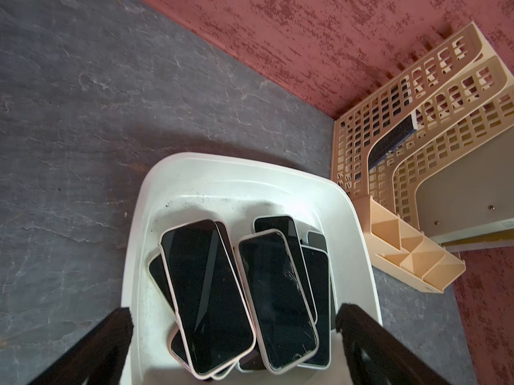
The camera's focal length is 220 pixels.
How far is it from the fingertips to the cracked phone @ (x=278, y=299) in meters?

0.210 metres.

From the jaws, how far left or right is the box @ (x=230, y=174) in meters?

0.008 metres to the left.

How much further along its pointing direction must the tool tip go to reach the level of the pink-cased phone @ (x=207, y=296) in meters?

0.108 metres.

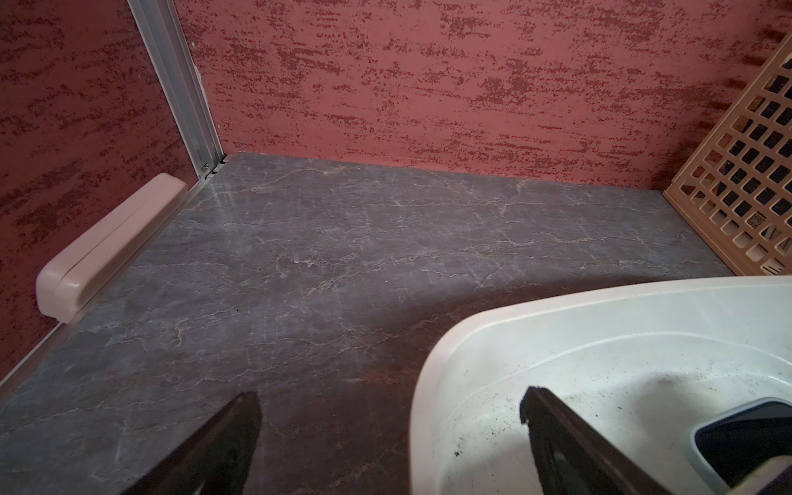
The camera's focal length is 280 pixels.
How far is it from the fingertips to the pale pink bar @ (x=108, y=239) in meters?

0.305 metres.

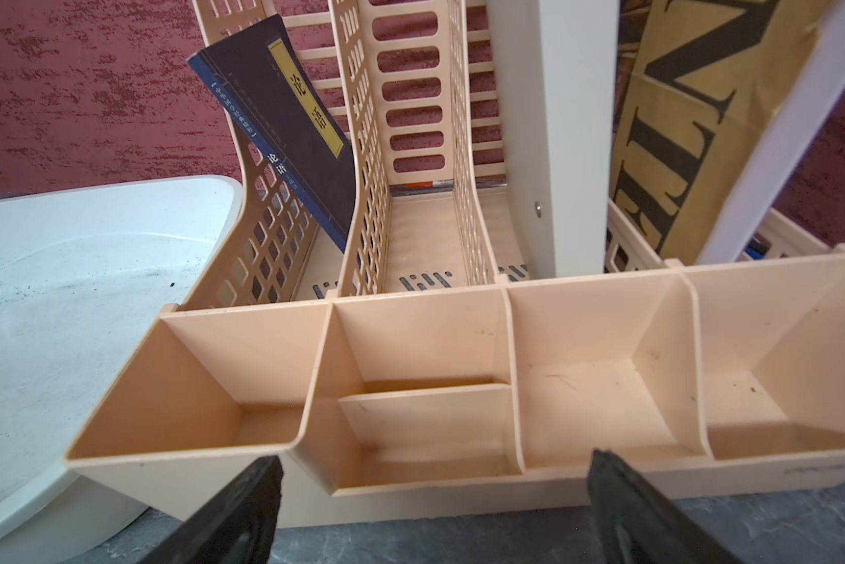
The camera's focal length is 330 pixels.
How far is it from the fingertips to the beige slotted file organizer @ (x=423, y=355) in meters?

0.091 metres.

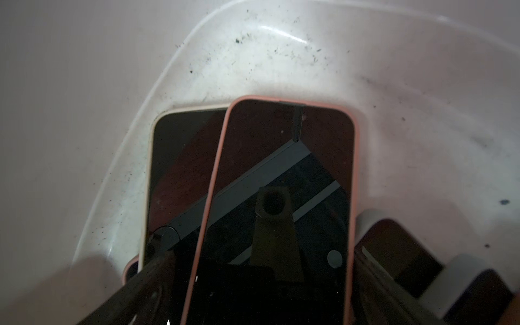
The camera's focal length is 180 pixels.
How far is it from the fingertips to the cream-cased phone @ (x=180, y=157) in meters?

0.076 metres.

